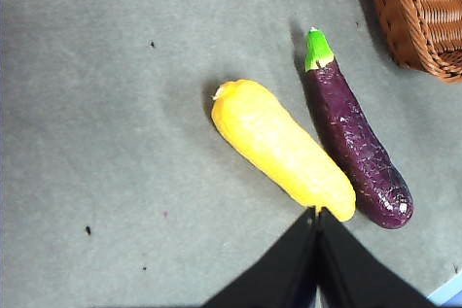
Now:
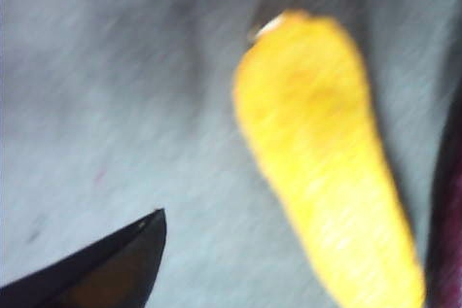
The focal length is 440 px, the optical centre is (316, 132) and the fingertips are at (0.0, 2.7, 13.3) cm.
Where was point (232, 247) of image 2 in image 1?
[251, 221]
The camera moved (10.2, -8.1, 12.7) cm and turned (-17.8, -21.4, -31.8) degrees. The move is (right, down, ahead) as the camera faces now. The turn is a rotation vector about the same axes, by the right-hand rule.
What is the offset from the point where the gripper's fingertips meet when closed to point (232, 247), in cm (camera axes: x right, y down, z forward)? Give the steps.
In image 1: (251, 221)
Lens distortion: small
Corrected for the turn = (251, 221) rotated by (17.8, 21.4, 31.8) degrees = (411, 86)
Parallax in x = 411 - 232 = 179 px
Pixels from centre = 411 - 316 = 95 px
Depth = (focal length * move right - pixels from centre * move ahead) / parallax = (440 * 10.2 - 95 * 12.7) / 179 = (4488 - 1206.5) / 179 = 3281.5 / 179 = 18.3 cm
Right of the camera = (x - centre x) * depth / focal length = (232 - 316) * 18.3 / 440 = -3.5 cm
Down from the camera = (y - centre y) * depth / focal length = (247 - 132) * 18.3 / 440 = 4.8 cm
Offset = (right, down, depth) - fingertips = (-3.5, 4.8, 18.3) - (0.0, 2.7, 13.3) = (-3.5, 2.1, 5.0) cm
Between the fingers? no
